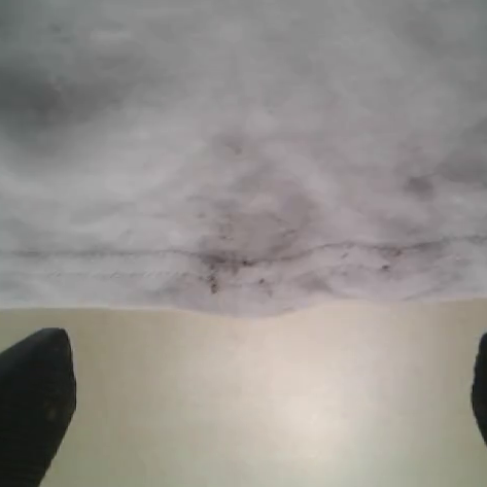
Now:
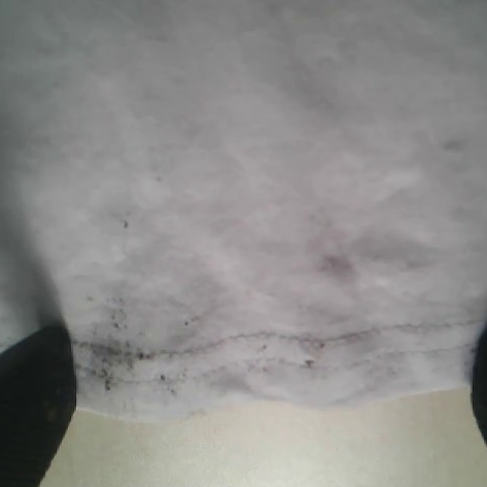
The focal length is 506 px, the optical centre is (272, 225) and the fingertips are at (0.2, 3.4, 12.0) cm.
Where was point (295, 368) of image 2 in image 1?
[372, 272]
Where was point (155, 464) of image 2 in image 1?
[244, 349]
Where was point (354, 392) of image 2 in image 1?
[422, 292]
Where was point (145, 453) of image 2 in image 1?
[240, 341]
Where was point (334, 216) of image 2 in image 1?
[421, 143]
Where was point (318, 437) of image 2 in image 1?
[385, 327]
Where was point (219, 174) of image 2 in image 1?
[322, 107]
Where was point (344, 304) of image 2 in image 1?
[421, 218]
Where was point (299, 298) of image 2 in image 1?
[382, 213]
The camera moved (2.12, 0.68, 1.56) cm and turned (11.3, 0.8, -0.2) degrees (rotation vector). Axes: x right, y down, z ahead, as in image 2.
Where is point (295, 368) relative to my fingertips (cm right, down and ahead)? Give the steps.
In image 1: (372, 272)
Lens distortion: small
Without the rotation = (372, 272) rotated by (-11.3, -0.8, 0.2) degrees = (368, 376)
Shift in x = 368 - 295 = 73 px
Pixels from centre = 368 - 272 = 96 px
Depth = (focal length * move right - pixels from centre * move ahead) / shift = (506 * 2.12 - 96 * 1.56) / 73 = (1072.72 - 149.76) / 73 = 922.96 / 73 = 12.6 cm
Right of the camera = (x - centre x) * depth / focal length = (295 - 272) * 12.6 / 506 = 0.6 cm
Down from the camera = (y - centre y) * depth / focal length = (368 - 225) * 12.6 / 506 = 3.6 cm
Offset = (right, down, depth) - fingertips = (0.6, 3.6, 12.6) - (0.2, 3.4, 12.0) = (0.4, 0.2, 0.6) cm
Between the fingers? yes
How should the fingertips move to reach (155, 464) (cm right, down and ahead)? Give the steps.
In image 1: (244, 349)
Lens distortion: small
Without the rotation = (244, 349) rotated by (-11.3, -0.8, 0.2) degrees = (234, 462)
Shift in x = 234 - 155 = 79 px
Pixels from centre = 234 - 272 = -38 px
Depth = (focal length * move right - pixels from centre * move ahead) / shift = (506 * 2.12 - (-38) * 1.56) / 79 = (1072.72 - (-59.28)) / 79 = 1132 / 79 = 14.3 cm
Right of the camera = (x - centre x) * depth / focal length = (155 - 272) * 14.3 / 506 = -3.3 cm
Down from the camera = (y - centre y) * depth / focal length = (464 - 225) * 14.3 / 506 = 6.8 cm
Offset = (right, down, depth) - fingertips = (-3.3, 6.8, 14.3) - (0.2, 3.4, 12.0) = (-3.5, 3.4, 2.3) cm
Between the fingers? no
